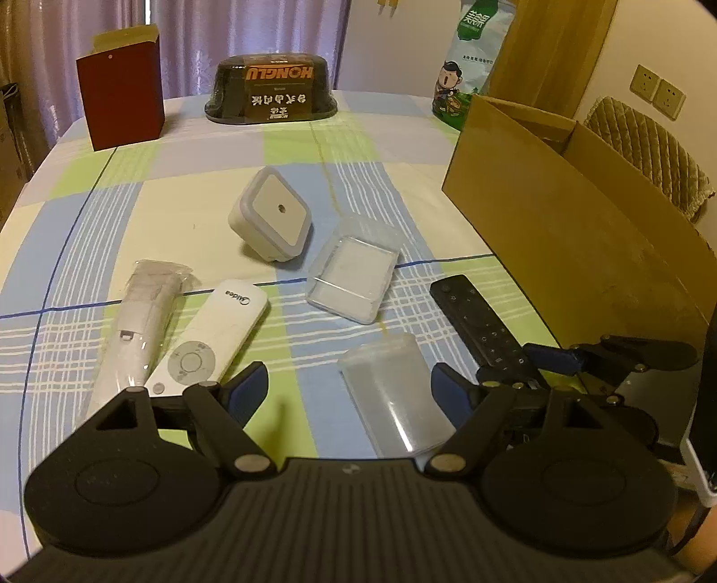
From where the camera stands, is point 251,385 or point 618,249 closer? point 251,385
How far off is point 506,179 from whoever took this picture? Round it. roughly 11 inches
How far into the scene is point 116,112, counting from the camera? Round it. roughly 12 inches
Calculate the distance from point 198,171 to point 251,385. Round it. roughly 12 inches
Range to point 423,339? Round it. roughly 10 inches
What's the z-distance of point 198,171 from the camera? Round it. roughly 13 inches
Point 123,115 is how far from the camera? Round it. roughly 13 inches
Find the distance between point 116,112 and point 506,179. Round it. roughly 19 inches
